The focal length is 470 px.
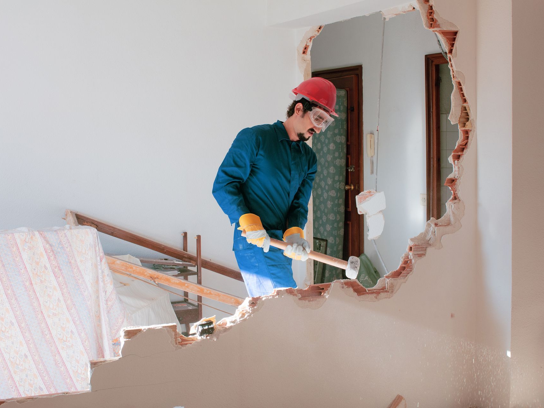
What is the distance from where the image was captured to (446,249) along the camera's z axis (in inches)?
81.9

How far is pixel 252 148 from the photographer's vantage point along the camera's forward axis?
7.62ft

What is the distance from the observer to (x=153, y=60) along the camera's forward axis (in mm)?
3400

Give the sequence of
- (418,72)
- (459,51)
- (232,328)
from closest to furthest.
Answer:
(232,328) → (459,51) → (418,72)

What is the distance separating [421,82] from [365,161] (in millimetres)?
1008

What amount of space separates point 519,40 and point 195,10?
7.62ft

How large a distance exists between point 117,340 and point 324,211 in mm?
3254

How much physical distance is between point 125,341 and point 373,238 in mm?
1445

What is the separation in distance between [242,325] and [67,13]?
248cm

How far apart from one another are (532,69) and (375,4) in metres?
1.16

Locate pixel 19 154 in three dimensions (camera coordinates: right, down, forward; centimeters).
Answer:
(-159, -31, 300)

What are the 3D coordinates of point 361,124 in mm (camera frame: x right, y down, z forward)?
(953, -849, 5015)

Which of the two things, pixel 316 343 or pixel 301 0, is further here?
pixel 301 0

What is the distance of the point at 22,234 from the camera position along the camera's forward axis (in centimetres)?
205

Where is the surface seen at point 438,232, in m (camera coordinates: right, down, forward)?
(0.73, 0.12, 2.05)

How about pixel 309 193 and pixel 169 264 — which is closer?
pixel 309 193

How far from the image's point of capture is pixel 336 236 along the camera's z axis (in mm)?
5155

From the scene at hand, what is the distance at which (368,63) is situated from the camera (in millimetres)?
4831

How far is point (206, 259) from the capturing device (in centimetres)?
383

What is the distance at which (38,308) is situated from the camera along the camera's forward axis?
6.95 feet

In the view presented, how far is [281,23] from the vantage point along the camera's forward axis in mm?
3470

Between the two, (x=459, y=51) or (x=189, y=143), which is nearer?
(x=459, y=51)

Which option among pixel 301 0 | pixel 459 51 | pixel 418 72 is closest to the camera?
pixel 459 51
